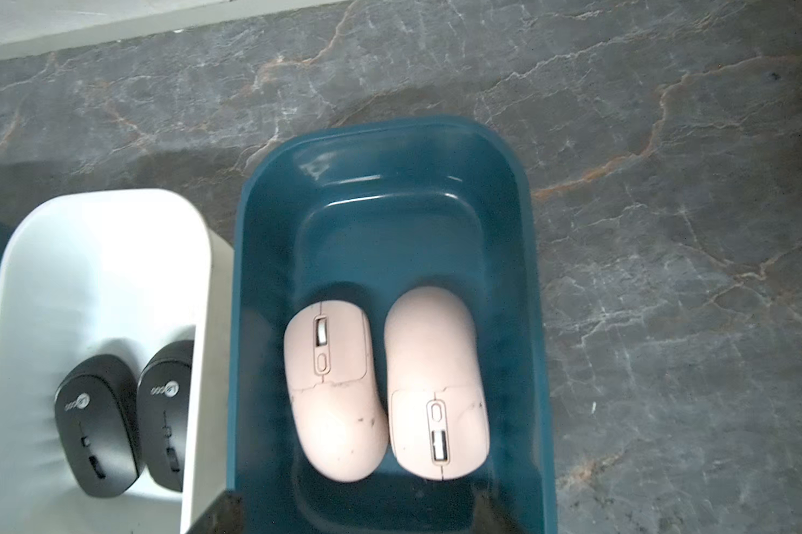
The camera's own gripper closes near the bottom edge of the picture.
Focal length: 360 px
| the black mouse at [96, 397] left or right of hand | left |
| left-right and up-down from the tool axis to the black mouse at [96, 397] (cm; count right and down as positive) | -19, 9 |
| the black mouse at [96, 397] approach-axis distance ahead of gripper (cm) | 14 |
